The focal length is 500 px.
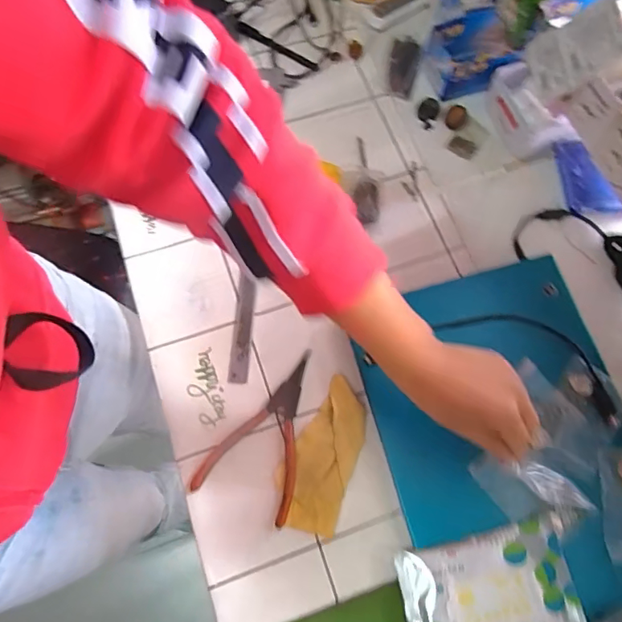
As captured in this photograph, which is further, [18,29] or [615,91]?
[615,91]

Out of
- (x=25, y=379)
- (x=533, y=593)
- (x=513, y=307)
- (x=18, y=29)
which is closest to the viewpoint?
(x=18, y=29)

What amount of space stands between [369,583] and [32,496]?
0.286m

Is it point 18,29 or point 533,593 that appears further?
point 533,593

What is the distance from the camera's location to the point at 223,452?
48.9cm

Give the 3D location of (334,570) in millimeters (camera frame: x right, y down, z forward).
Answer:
(22, 238, 442)

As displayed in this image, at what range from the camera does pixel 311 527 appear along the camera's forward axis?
45.2cm

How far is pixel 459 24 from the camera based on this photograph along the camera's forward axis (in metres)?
0.605

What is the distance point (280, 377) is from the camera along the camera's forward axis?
51.3 cm

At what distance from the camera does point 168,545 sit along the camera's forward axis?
3.770 ft

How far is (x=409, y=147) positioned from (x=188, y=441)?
0.423 m

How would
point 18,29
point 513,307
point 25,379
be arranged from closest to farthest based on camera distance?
point 18,29 < point 25,379 < point 513,307

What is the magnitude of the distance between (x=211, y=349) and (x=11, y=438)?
21.1 cm

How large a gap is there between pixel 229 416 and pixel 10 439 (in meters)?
0.197

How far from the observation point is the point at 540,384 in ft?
1.509

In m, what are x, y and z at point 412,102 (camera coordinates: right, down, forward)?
(0.129, -0.260, 0.632)

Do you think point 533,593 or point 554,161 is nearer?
point 533,593

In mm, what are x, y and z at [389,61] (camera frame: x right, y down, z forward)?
(102, -318, 652)

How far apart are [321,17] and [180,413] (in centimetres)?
55.1

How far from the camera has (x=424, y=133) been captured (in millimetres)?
618

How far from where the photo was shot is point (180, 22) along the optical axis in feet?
0.711

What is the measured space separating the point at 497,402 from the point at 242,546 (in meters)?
0.276

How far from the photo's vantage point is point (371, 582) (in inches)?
17.01
